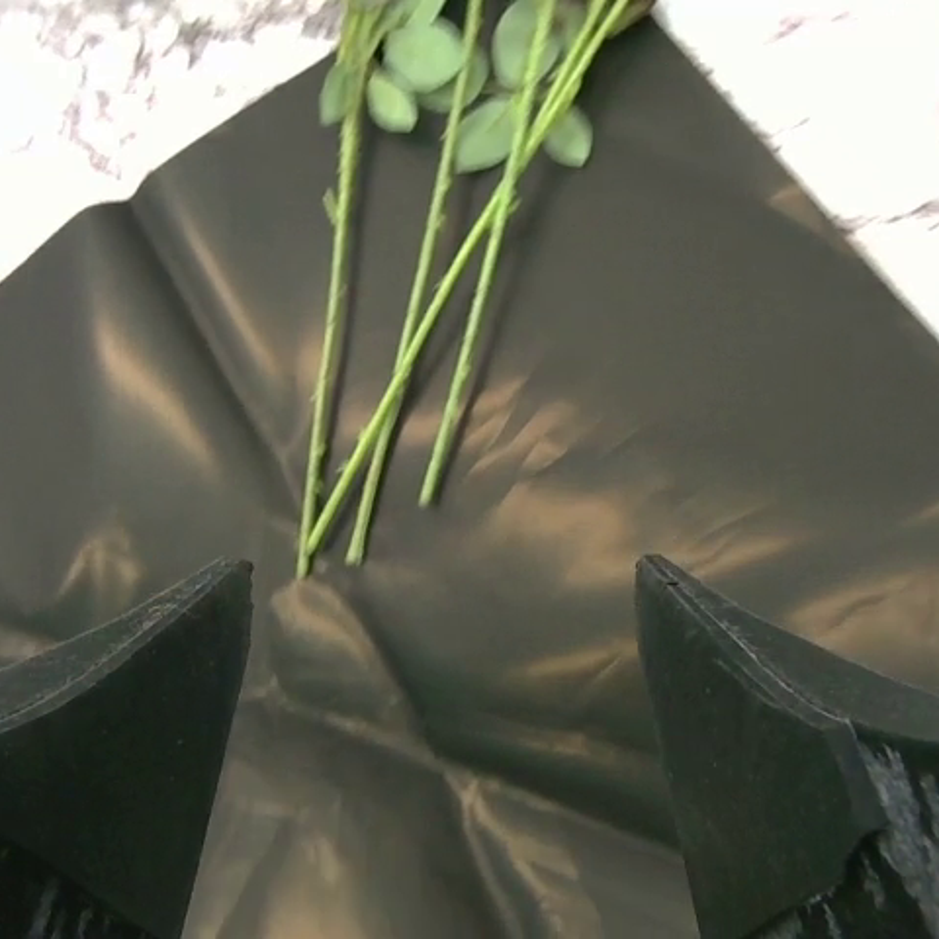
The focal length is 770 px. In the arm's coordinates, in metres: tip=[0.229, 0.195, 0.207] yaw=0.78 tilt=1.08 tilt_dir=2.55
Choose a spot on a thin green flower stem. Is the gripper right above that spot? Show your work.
Thin green flower stem: at (472, 28)
Going straight down, the gripper lands at: (611, 591)
Error right in the picture ≈ -0.051 m
Error up in the picture ≈ 0.266 m
Picture right, in the arm's axes = (cos(yaw), sin(yaw)) = (cos(0.78), sin(0.78)) = (0.711, 0.703)
Picture up, in the arm's axes = (-sin(yaw), cos(yaw)) = (-0.703, 0.711)
Move = error right · picture right + error up · picture up = -0.051 · (0.711, 0.703) + 0.266 · (-0.703, 0.711) = (-0.223, 0.153) m
New position = tip + move = (0.229, 0.195) + (-0.223, 0.153) = (0.006, 0.348) m
Length of the move = √((-0.223)² + 0.153²) = 0.270 m
Lined up (within 0.02 m)? 0.270 ≥ 0.02, so no
